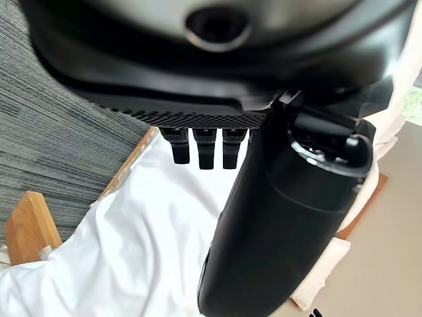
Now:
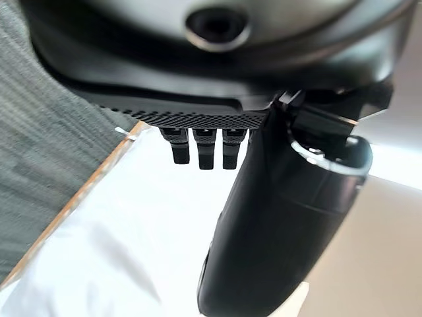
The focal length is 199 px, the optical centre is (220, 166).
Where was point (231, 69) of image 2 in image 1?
on the gripper
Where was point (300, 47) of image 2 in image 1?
on the gripper
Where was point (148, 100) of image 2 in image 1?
on the gripper
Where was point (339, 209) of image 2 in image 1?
on the gripper
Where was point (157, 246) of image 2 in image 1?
[207, 186]
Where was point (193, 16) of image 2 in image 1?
on the gripper
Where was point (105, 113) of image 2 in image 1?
hidden
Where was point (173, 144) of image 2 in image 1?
on the gripper
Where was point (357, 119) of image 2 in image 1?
on the gripper
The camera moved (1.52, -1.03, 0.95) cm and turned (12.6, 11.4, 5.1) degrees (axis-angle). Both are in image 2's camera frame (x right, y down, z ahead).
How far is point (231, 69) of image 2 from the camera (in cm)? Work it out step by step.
In image 1: it moves with the camera, so can't triangulate
Depth ≈ 4.9 cm
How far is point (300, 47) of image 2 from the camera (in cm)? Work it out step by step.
In image 1: it moves with the camera, so can't triangulate
Depth ≈ 4.5 cm
